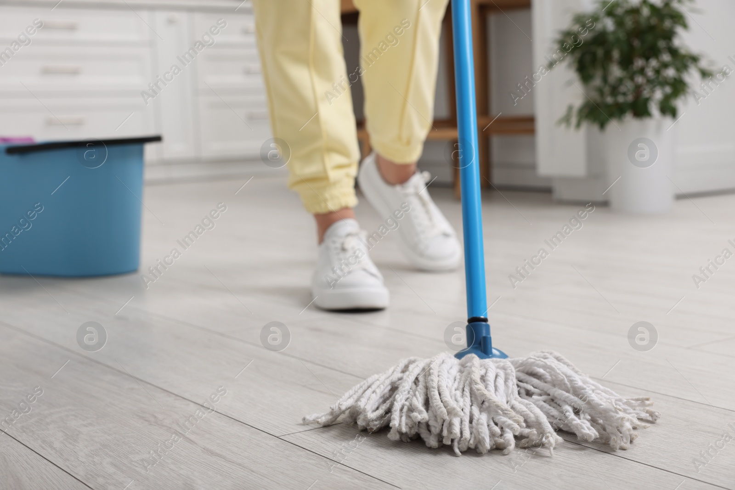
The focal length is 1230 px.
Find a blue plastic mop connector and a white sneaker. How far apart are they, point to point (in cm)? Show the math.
Blue plastic mop connector: at (480, 342), depth ≈ 141.0 cm
White sneaker: at (416, 222), depth ≈ 210.1 cm
Offset across the image ≈ 15.7 cm
Depth offset = 210.1 − 141.0 = 69.1 cm
Distance = √(offset across the image² + depth offset²) = √(15.7² + 69.1²) = 70.9 cm
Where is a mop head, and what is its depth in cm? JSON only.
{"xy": [489, 404], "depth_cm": 130.5}
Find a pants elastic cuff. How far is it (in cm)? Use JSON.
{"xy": [329, 197], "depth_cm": 188.8}
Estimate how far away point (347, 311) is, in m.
1.81
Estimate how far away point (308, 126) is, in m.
1.85
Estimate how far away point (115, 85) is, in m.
4.03
